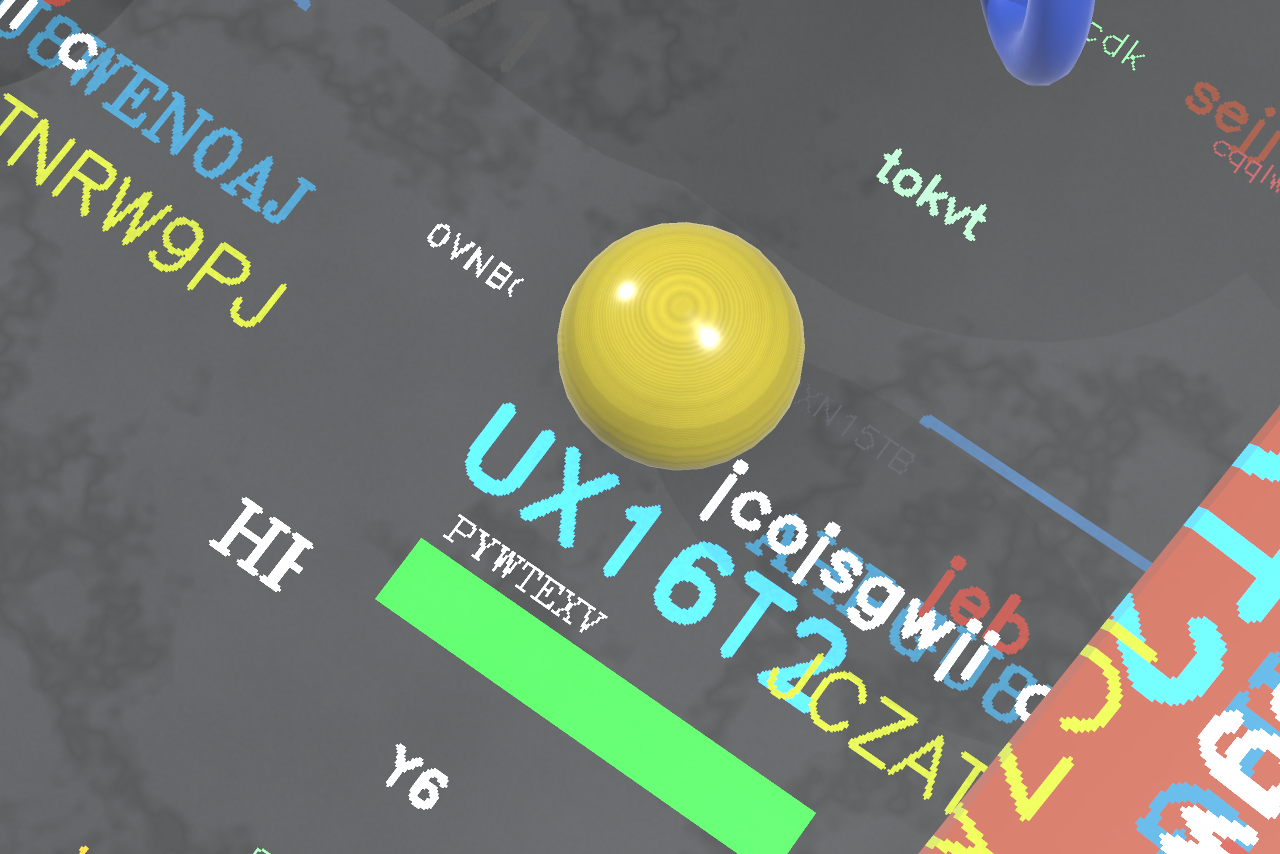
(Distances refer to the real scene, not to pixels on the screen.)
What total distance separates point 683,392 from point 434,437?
54 millimetres

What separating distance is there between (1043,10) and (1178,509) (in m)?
0.096

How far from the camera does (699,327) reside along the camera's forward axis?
0.564 m

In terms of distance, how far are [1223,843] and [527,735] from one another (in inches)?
11.62

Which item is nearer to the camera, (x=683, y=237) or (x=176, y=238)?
(x=683, y=237)

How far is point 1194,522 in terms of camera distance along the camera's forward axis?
0.307 m

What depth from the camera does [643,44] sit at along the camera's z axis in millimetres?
621

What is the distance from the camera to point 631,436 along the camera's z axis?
22.55 inches

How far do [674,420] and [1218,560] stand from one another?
0.874ft

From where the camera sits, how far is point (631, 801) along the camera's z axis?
0.582 metres

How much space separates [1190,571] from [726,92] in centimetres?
32.2

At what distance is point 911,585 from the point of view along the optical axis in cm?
59.3

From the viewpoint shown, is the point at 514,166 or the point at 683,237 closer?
the point at 683,237

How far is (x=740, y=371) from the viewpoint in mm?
567

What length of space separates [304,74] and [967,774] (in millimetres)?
164

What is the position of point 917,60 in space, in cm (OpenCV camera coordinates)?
(4.7, -6.3, 62.0)

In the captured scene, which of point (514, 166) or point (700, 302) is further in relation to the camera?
point (514, 166)

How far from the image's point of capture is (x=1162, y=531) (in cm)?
59.6

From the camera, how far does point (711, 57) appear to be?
0.620m

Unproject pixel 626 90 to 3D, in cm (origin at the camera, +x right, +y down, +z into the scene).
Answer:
(-0.2, -5.7, 61.8)

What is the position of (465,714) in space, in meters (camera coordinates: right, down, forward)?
(-0.028, 0.046, 0.587)
